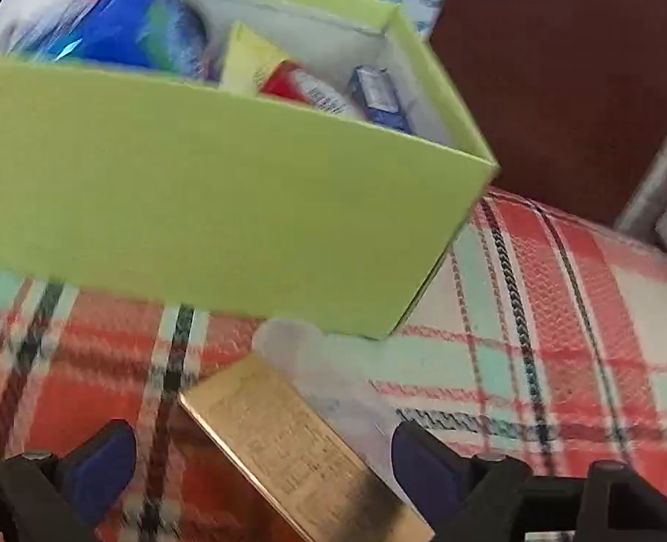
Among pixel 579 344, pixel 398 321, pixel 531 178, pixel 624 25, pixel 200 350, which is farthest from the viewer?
pixel 531 178

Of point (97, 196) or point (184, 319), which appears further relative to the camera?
point (184, 319)

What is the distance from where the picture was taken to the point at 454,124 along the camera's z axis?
0.179 meters

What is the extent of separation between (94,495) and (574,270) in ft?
0.929

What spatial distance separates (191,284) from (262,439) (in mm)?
65

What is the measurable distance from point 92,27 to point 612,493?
16.2cm

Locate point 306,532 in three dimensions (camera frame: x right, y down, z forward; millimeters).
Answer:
(-6, 68, 129)

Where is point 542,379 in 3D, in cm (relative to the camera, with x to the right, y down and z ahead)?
(9.8, 4.8, 23.4)

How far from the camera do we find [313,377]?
7.55 inches

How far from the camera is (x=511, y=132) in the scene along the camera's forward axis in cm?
33.3

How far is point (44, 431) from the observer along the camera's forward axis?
0.140 metres

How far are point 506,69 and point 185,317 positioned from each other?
0.241 metres

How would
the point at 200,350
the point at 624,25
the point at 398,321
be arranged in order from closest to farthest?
the point at 200,350, the point at 398,321, the point at 624,25

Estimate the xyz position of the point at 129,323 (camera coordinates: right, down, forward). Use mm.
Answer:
(-71, 18, 179)

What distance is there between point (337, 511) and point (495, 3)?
0.900 ft

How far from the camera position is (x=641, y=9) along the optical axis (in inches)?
10.83

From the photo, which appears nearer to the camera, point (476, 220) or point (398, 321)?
point (398, 321)

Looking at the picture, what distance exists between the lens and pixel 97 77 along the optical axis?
123 mm

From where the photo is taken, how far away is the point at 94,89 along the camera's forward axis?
0.126 metres

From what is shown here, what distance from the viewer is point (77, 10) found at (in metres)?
0.177

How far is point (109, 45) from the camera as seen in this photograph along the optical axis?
4.95 inches

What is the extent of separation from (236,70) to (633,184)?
12.43 inches
